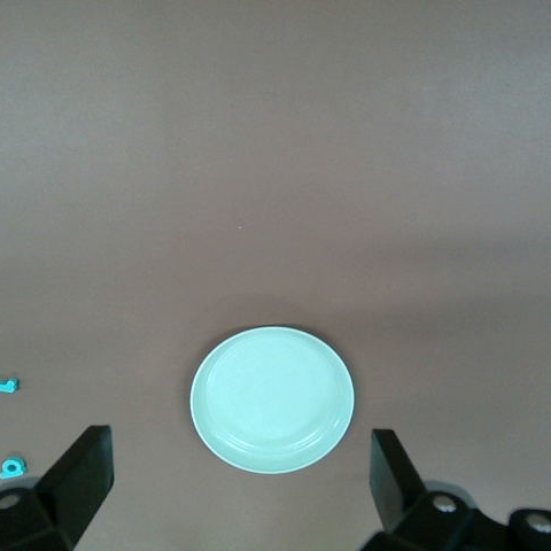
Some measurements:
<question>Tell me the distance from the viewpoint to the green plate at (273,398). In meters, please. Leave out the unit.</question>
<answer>0.558</answer>
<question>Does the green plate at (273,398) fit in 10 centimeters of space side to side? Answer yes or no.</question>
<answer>no</answer>
